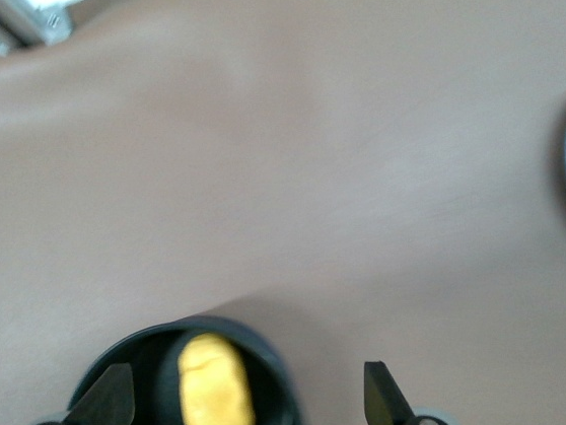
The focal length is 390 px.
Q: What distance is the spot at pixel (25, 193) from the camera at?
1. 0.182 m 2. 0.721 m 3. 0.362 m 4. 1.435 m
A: 3
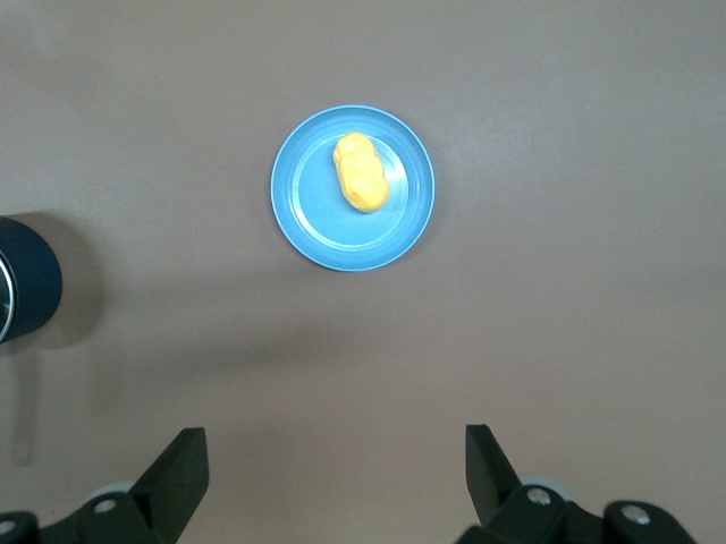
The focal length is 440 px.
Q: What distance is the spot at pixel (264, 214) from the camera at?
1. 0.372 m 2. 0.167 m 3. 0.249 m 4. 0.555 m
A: 4
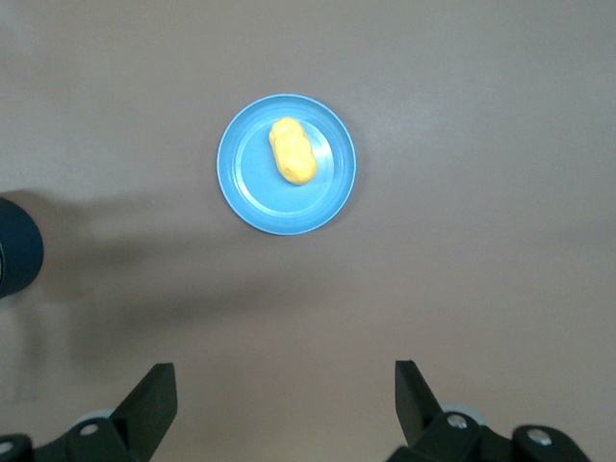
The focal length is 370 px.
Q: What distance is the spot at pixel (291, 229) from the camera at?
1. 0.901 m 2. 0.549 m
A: 2
